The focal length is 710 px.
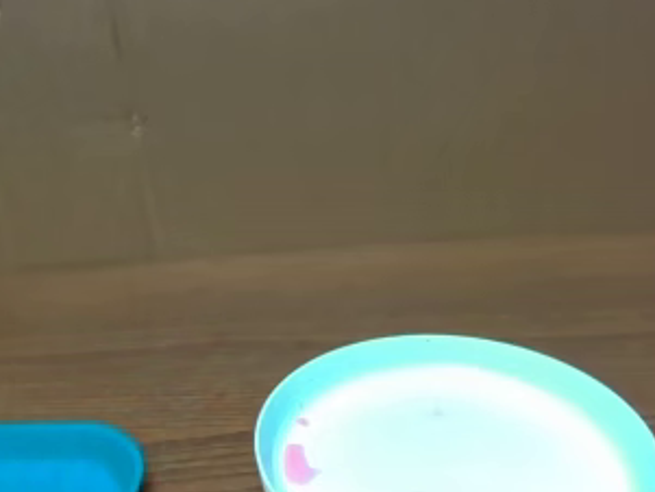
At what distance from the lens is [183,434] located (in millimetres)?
400

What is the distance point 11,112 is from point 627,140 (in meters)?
0.517

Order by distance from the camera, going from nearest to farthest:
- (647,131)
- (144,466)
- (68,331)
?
(144,466), (68,331), (647,131)

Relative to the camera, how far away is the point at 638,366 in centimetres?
44.6

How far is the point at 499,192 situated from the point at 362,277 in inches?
5.70

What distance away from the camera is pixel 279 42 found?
579mm

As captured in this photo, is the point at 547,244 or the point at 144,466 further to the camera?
the point at 547,244

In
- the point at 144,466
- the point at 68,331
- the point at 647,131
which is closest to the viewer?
the point at 144,466

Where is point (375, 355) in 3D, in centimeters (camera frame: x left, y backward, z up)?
(-2.7, -42.0, -6.5)

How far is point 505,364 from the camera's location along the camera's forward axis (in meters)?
0.409

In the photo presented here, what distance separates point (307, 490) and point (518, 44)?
1.319 feet

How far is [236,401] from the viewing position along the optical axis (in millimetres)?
429

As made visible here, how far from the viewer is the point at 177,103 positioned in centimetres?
59.4

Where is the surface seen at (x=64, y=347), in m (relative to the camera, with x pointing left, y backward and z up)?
(0.196, -0.502, -0.075)

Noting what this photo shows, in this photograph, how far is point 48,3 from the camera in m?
0.563

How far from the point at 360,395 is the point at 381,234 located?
0.255m

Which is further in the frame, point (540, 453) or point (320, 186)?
point (320, 186)

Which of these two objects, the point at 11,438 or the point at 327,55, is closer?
the point at 11,438

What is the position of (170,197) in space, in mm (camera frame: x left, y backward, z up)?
(141, -623, 44)

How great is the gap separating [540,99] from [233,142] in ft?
0.823

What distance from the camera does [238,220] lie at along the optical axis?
63.2 centimetres

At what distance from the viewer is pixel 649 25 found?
0.582 m

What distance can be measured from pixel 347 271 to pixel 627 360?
0.729 feet
